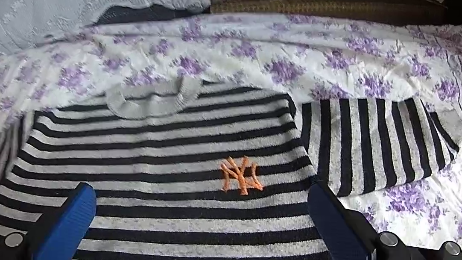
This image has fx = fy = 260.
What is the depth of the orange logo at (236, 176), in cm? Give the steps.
Physical size: about 3.7 cm
Opposite edges: (223, 178), (256, 174)
Size in pixels = sqrt((256 - 223)^2 + (178 - 174)^2) = 33 px
Distance from the camera = focal length * physical size / size in pixels = 260 * 3.7 / 33 = 29.2 cm
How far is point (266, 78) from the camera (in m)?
0.401
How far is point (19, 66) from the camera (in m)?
0.535
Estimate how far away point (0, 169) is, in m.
0.308
